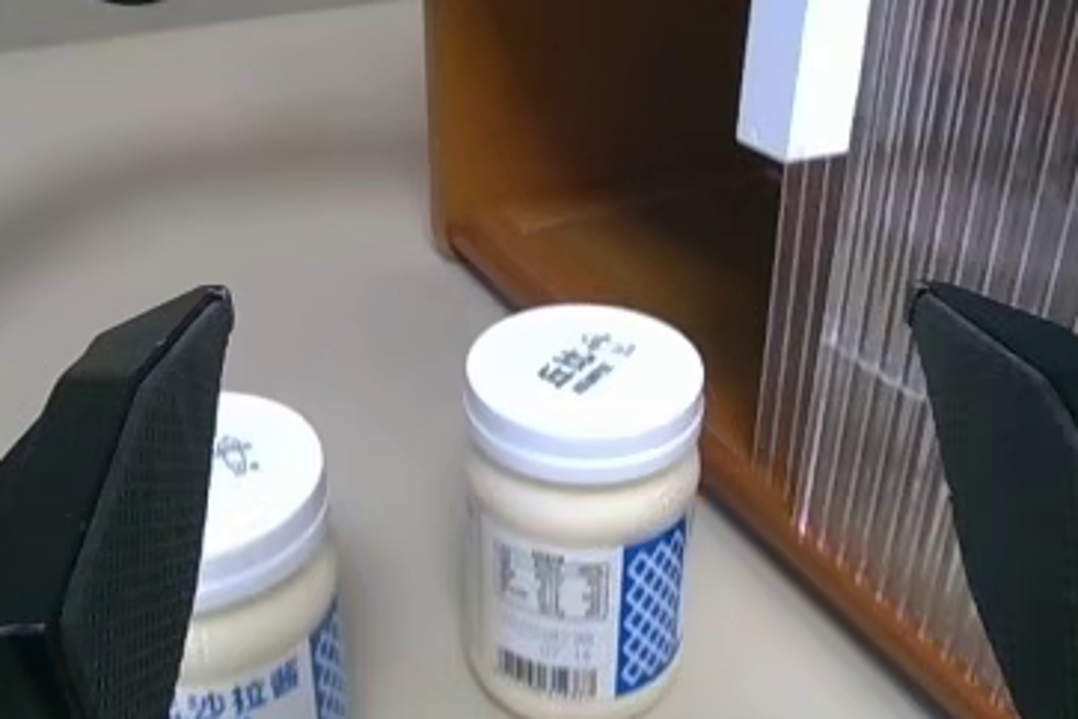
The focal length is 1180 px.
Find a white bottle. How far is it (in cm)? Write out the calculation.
Position in the image: (583, 393)
Endpoints: (471, 517), (691, 519)
Size in the image = sqrt((691 - 471)^2 + (519 - 517)^2) = 220 px
True size: about 4.6 cm
Depth = focal length * true size / size in the image = 1180 * 4.6 / 220 = 24.7 cm
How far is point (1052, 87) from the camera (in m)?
0.208
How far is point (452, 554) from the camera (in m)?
0.316
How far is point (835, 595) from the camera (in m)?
0.283
